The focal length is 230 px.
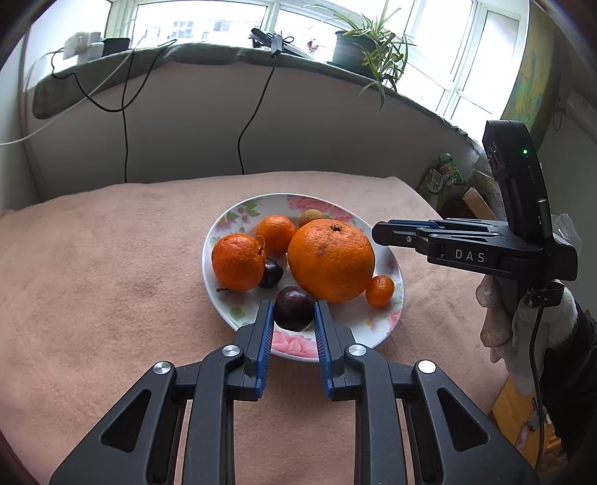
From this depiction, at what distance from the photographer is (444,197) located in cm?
69.3

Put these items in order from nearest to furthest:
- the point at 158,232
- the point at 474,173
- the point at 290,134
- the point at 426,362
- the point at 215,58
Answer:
the point at 426,362 < the point at 158,232 < the point at 215,58 < the point at 290,134 < the point at 474,173

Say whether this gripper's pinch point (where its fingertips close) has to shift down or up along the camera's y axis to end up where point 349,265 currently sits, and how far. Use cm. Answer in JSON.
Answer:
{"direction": "up", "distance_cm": 2.3}

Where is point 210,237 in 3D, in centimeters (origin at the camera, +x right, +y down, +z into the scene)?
(-6.9, -0.9, 18.1)

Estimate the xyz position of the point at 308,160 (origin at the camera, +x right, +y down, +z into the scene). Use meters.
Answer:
(0.033, -0.202, 0.505)

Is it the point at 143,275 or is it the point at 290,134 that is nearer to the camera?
the point at 143,275

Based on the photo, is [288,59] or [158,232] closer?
[158,232]

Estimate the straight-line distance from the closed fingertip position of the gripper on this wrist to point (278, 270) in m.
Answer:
0.06

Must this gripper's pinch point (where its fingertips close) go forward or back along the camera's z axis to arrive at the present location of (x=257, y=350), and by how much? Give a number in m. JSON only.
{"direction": "back", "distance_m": 0.051}

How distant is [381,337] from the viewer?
5.96 inches

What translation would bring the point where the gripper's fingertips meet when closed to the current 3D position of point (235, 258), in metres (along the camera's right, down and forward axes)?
(-0.037, -0.028, 0.013)

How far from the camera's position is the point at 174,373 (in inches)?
2.52

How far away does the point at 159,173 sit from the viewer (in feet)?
1.23

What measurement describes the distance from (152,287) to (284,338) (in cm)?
12.0

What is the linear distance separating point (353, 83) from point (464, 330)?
0.51 meters

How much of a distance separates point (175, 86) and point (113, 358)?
1.297 ft

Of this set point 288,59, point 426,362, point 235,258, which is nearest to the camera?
point 426,362

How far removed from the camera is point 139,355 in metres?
0.13

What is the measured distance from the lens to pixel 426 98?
1.35 m

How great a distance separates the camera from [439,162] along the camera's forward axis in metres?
0.69

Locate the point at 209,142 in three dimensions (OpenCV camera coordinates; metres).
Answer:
(-0.160, -0.200, 0.380)

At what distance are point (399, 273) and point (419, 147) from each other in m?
0.63

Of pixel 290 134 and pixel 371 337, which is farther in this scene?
pixel 290 134

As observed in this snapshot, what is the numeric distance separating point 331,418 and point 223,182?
0.29 m

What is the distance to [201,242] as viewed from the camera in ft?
0.71

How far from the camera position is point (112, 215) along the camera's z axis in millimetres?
203

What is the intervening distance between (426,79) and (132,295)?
6.826 ft
